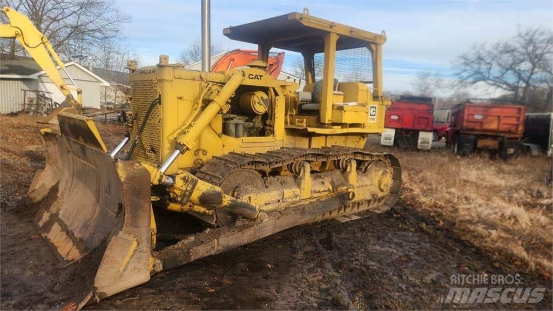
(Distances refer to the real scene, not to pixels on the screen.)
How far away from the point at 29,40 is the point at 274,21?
3936mm

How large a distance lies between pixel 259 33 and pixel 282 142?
1.98 meters

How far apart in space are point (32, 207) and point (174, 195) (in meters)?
2.81

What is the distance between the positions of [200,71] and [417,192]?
5.78 m

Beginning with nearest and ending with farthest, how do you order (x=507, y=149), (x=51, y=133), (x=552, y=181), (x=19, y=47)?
1. (x=51, y=133)
2. (x=552, y=181)
3. (x=507, y=149)
4. (x=19, y=47)

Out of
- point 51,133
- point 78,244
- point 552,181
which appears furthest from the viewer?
point 552,181

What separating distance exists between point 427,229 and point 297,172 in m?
2.58

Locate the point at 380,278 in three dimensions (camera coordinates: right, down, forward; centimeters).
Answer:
(119, 140, 418)

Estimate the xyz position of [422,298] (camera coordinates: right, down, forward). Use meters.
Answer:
(1.54, 1.52, 3.88)

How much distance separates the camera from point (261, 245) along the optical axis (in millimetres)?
4785

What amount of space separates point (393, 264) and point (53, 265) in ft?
12.6

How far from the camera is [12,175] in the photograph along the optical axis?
273 inches

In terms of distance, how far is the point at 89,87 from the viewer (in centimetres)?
2606

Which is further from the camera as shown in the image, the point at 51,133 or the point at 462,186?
the point at 462,186

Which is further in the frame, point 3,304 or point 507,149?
point 507,149

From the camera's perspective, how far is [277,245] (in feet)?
15.9

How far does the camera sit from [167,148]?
4227 millimetres

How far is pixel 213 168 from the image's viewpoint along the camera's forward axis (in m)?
4.20

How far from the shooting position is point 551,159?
13.9 meters

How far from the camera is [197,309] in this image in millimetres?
3234

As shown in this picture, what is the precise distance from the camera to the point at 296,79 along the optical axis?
11.0 m

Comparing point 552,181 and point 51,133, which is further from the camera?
point 552,181

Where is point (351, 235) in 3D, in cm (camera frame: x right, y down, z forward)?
(112, 119, 547)
